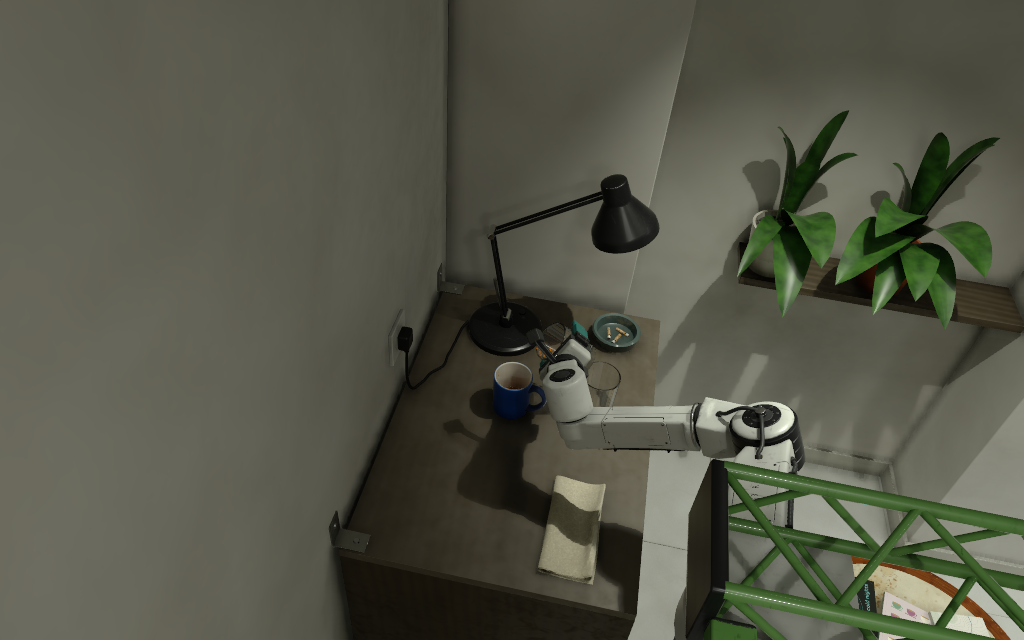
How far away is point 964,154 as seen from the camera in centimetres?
185.5

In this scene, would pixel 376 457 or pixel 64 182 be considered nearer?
pixel 64 182

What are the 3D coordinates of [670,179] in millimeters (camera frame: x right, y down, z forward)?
(442, -392, 2133)

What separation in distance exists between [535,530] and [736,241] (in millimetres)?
1197

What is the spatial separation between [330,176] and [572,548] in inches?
30.76

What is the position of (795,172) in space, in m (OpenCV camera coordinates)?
(0.710, -0.369, 1.914)

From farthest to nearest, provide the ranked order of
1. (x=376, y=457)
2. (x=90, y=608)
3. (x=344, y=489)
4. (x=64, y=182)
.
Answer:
(x=376, y=457) > (x=344, y=489) > (x=90, y=608) > (x=64, y=182)

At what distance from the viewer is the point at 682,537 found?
2527 millimetres

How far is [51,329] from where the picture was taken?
538 millimetres

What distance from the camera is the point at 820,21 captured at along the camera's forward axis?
1.779 m

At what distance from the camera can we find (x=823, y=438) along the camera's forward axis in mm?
2704

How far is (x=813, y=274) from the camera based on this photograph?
2.135 m

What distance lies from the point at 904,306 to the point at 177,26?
1976 mm

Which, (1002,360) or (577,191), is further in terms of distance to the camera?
(1002,360)

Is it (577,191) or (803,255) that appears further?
(803,255)

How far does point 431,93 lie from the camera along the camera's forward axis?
57.41 inches

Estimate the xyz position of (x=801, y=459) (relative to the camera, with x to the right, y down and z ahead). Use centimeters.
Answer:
(42.1, 20.3, 111.3)

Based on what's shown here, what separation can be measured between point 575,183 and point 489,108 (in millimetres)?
247

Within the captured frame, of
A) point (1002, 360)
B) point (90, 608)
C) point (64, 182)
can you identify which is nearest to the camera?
point (64, 182)

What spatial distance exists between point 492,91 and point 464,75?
6.4 centimetres

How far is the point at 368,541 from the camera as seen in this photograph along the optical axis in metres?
1.359

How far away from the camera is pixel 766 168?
2.054 meters

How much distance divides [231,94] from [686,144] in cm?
154.0
